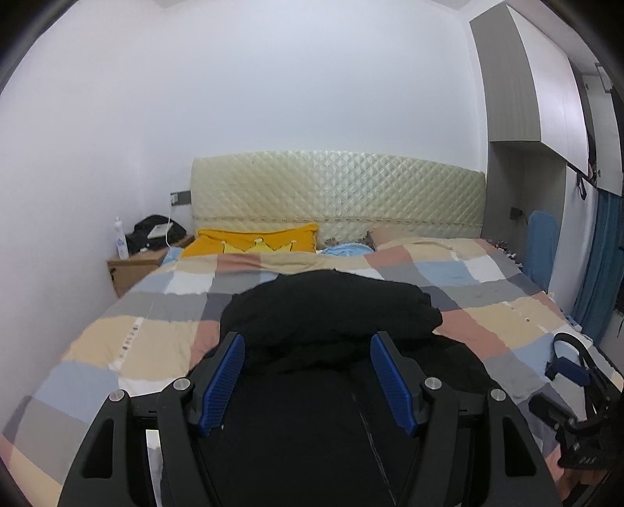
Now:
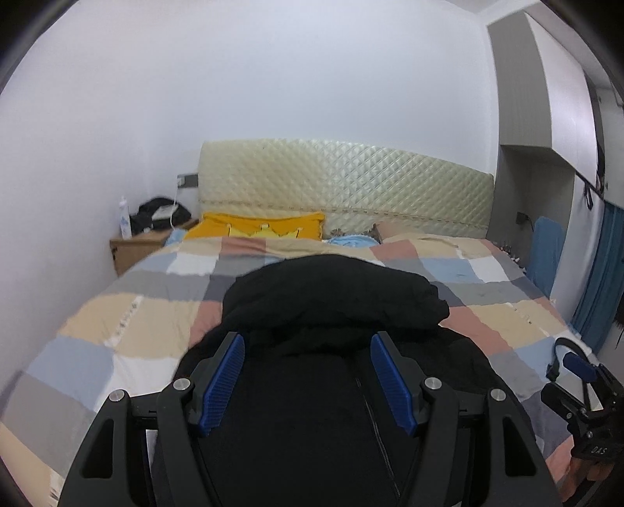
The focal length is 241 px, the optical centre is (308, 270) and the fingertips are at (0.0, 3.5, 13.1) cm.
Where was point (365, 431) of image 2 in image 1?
[363, 435]
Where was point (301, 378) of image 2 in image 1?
[298, 393]
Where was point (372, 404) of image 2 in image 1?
[367, 415]
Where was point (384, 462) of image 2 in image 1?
[379, 470]
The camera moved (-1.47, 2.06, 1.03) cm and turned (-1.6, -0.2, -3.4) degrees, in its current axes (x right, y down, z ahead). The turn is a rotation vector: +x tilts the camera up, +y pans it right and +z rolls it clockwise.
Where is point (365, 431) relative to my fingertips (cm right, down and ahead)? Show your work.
Match in image 1: (363, 435)
Lens distortion: too large to triangulate
Depth by eye ≈ 25.5 cm
Right of the camera ≈ 7.4 cm
Down from the camera ≈ 20.8 cm
From the fingertips = (right, down, depth) − fingertips = (7.4, 20.8, 25.5) − (0.0, 3.5, 13.1) = (7.4, 17.3, 12.4) cm
Between the fingers? no
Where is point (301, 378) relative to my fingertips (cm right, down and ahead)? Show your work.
Match in image 1: (298, 393)
Lens distortion: small
Corrected for the turn = (298, 393) rotated by (1.6, 0.2, 3.4) degrees = (292, 384)
Shift in x = 292 − 301 = -9 px, too small to triangulate
Depth by eye ≈ 34.6 cm
Right of the camera ≈ -1.0 cm
Down from the camera ≈ 16.6 cm
From the fingertips = (right, down, depth) − fingertips = (-1.0, 16.6, 34.6) − (0.0, 3.5, 13.1) = (-1.0, 13.1, 21.5) cm
Between the fingers? no
